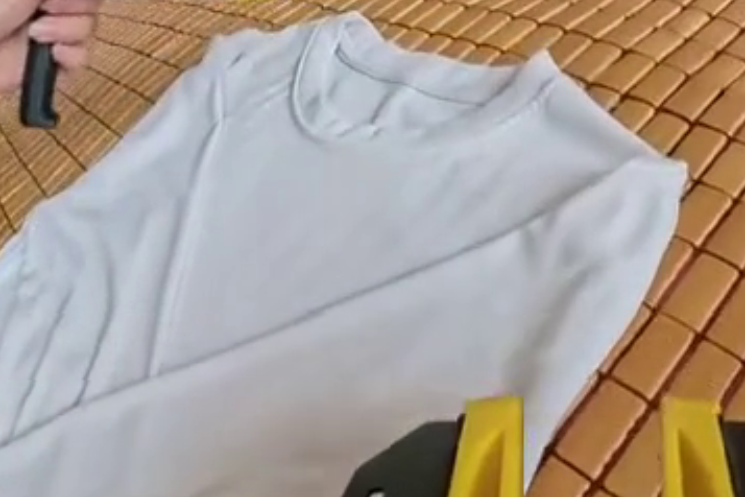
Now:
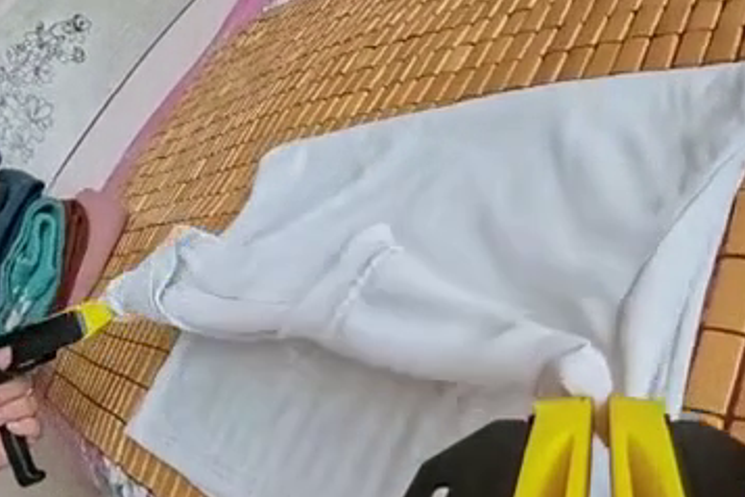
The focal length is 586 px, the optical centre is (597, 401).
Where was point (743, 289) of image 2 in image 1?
out of view
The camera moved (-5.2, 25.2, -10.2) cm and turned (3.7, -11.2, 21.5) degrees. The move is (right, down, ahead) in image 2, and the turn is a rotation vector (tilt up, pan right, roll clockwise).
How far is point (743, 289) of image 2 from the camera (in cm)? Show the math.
Match in image 1: out of view, so can't triangulate
Estimated depth: about 26.9 cm
